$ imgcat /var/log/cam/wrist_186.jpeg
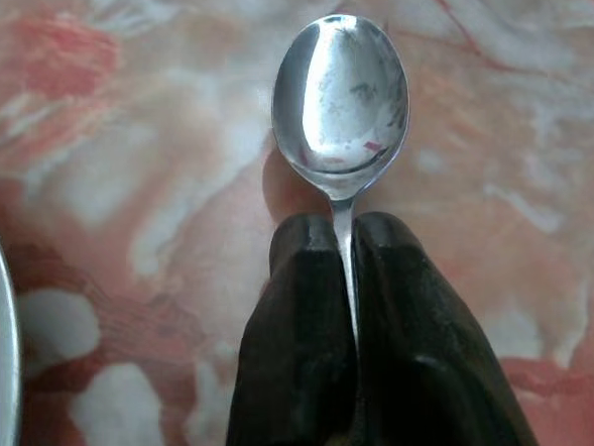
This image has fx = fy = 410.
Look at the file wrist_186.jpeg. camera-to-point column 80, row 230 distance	13 cm
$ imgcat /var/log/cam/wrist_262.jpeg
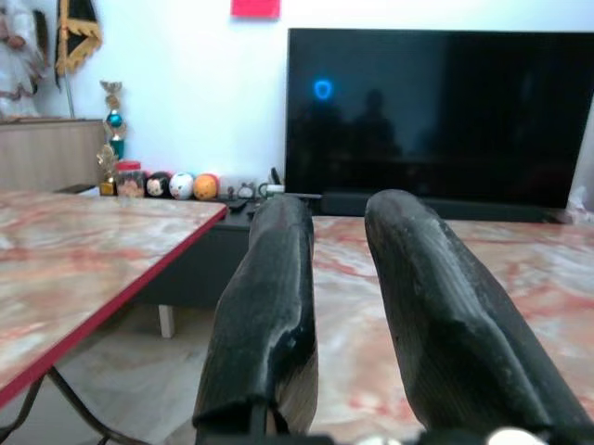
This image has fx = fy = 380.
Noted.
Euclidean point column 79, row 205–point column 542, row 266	98 cm
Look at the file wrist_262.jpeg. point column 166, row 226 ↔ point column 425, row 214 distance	73 cm
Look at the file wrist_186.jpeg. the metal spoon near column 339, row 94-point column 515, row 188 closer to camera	The metal spoon near column 339, row 94
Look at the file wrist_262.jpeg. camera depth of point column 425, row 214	8 cm
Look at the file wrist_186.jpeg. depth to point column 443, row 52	18 cm
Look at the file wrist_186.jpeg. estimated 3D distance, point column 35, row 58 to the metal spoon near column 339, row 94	12 cm
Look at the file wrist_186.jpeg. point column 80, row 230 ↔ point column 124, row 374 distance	5 cm
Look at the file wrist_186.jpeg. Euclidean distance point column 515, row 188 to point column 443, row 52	7 cm
